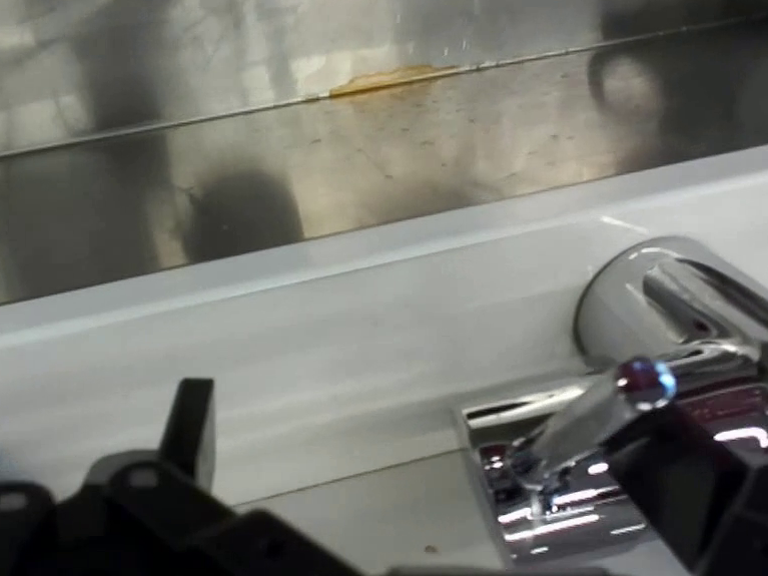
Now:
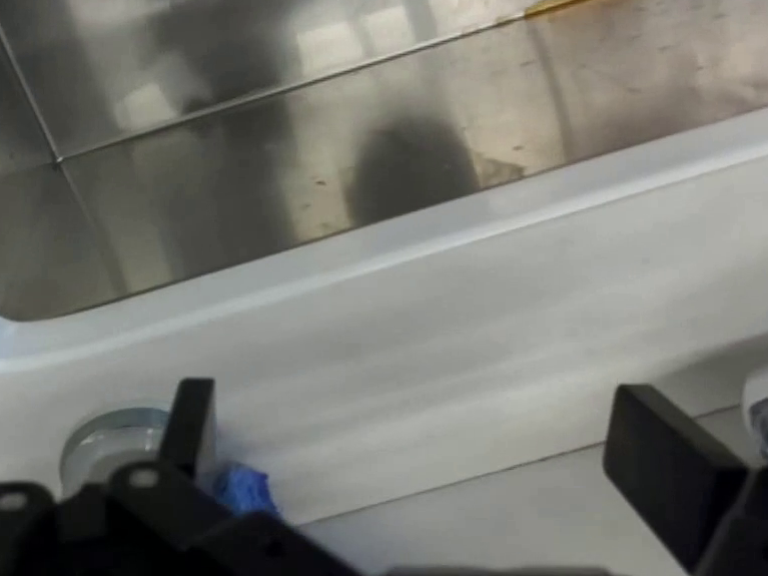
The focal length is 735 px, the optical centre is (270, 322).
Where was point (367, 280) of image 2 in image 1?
[136, 325]
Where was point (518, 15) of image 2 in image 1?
[324, 95]
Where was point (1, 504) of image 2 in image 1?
on the gripper
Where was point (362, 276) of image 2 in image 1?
[132, 321]
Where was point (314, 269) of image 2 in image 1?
[89, 311]
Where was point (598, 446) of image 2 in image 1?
[345, 479]
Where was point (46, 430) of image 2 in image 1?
out of view
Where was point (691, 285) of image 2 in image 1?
[415, 347]
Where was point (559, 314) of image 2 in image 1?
[306, 363]
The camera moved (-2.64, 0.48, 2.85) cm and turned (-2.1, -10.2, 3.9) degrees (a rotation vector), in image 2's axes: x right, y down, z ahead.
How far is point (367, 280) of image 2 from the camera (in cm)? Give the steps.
In image 1: (136, 325)
Lens distortion: small
With the camera's turn undone = (136, 325) rotated by (2.1, 10.2, -3.9) degrees = (268, 303)
Disparity in x = 268 - 367 = -99 px
Pixels from centre = 268 - 270 = -2 px
Depth = (focal length × move right - pixels from centre × move ahead) / disparity = (735 × (-2.64) - (-2) × 2.85) / (-99) = (-1940.4 - (-5.7)) / (-99) = -1934.7 / (-99) = 19.5 cm
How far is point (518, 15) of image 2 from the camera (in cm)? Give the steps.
In image 1: (324, 95)
Lens distortion: small
With the camera's turn undone = (324, 95) rotated by (2.1, 10.2, -3.9) degrees = (443, 50)
Disparity in x = 443 - 518 = -75 px
Pixels from centre = 443 - 270 = 173 px
Depth = (focal length × move right - pixels from centre × move ahead) / disparity = (735 × (-2.64) - 173 × 2.85) / (-75) = (-1940.4 - 493.05) / (-75) = -2433.45 / (-75) = 32.4 cm
